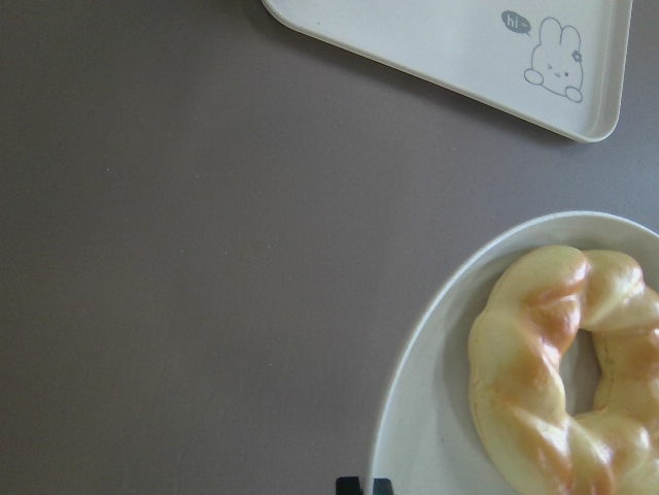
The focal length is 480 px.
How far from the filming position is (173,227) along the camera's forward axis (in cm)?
28.0

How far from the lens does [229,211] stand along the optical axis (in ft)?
0.955

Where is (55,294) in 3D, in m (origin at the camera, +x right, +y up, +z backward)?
(-0.148, -0.024, -0.257)

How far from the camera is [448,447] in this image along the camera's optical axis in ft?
0.555

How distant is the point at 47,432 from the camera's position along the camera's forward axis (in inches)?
9.90

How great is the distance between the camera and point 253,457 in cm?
28.6

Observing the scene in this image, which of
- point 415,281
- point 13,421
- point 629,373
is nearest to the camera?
point 629,373

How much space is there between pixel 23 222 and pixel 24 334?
2.34 inches

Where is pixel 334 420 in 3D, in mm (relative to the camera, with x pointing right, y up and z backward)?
(3, -108, -304)

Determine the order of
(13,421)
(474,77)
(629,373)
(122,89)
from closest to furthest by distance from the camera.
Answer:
(629,373)
(13,421)
(122,89)
(474,77)

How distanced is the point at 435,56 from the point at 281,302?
0.208 meters

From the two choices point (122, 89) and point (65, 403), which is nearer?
point (65, 403)

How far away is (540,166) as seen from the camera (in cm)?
37.4

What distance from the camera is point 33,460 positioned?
24.8cm

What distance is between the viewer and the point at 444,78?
0.339 meters

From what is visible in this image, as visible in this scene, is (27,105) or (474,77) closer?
(27,105)

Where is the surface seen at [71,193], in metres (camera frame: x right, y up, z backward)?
(-0.142, 0.031, -0.263)

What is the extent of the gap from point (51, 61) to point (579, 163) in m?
0.378

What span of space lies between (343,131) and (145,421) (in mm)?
214

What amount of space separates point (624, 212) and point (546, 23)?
169mm

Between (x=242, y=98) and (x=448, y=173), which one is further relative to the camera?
(x=448, y=173)

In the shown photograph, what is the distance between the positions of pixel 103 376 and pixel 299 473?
0.129 m

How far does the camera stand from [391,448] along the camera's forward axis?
0.163 metres
